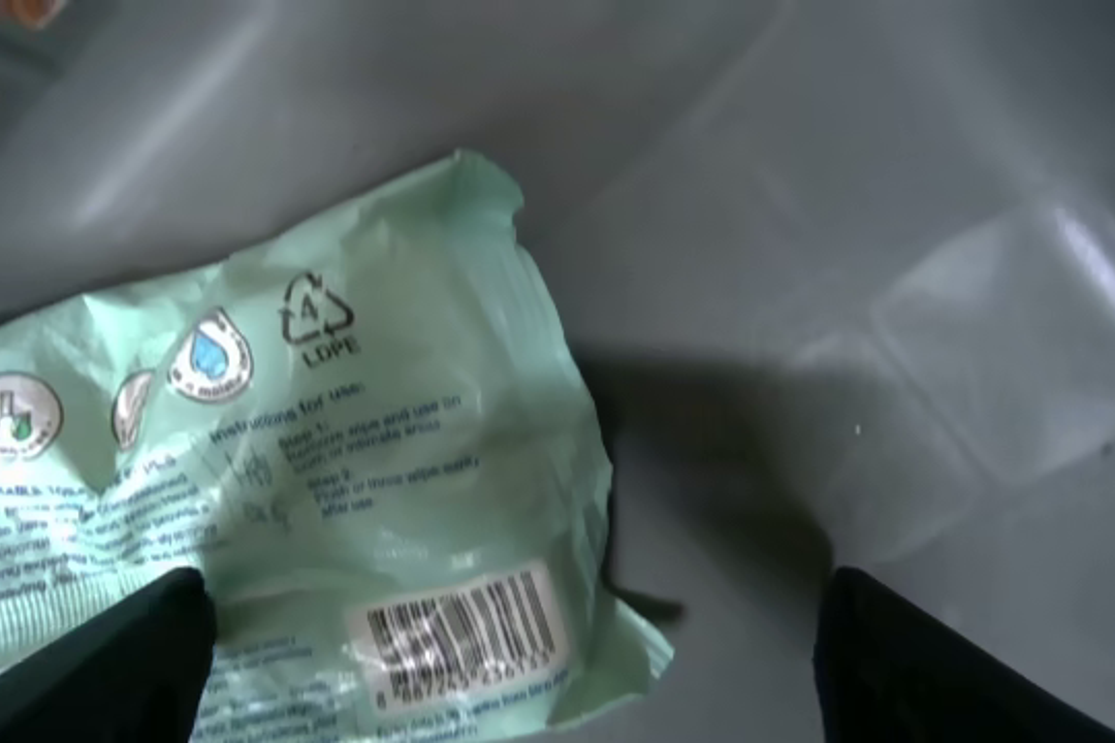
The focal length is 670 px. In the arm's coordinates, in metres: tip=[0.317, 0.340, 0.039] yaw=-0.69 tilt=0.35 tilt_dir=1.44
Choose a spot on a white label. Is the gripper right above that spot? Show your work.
White label: at (465, 638)
Spot straight below the gripper: (476, 611)
Error right in the image ≈ 0.000 m
Error up in the image ≈ 0.000 m
Image right, in the arm's axes = (cos(yaw), sin(yaw)) = (cos(-0.69), sin(-0.69)) = (0.771, -0.637)
Image up, in the arm's axes = (-sin(yaw), cos(yaw)) = (0.637, 0.771)
Move = error right × image right + error up × image up = 0.000 × (0.771, -0.637) + 0.000 × (0.637, 0.771) = (0.000, 0.000) m
New position = tip + move = (0.317, 0.340) + (0.000, 0.000) = (0.317, 0.340) m
Distance to move = √(0.000² + 0.000²) = 0.000 m
Lined up (within 0.02 m)? 0.000 < 0.02, so yes
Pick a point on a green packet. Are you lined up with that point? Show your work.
Green packet: at (290, 420)
Spot straight below the gripper: (476, 611)
Error right in the image ≈ -0.024 m
Error up in the image ≈ 0.028 m
Image right, in the arm's axes = (cos(yaw), sin(yaw)) = (cos(-0.69), sin(-0.69)) = (0.771, -0.637)
Image up, in the arm's axes = (-sin(yaw), cos(yaw)) = (0.637, 0.771)
Move = error right × image right + error up × image up = -0.024 × (0.771, -0.637) + 0.028 × (0.637, 0.771) = (-0.001, 0.037) m
New position = tip + move = (0.317, 0.340) + (-0.001, 0.037) = (0.316, 0.377) m
Distance to move = √((-0.001)² + 0.037²) = 0.037 m
Lined up (within 0.02 m)? 0.037 ≥ 0.02, so no
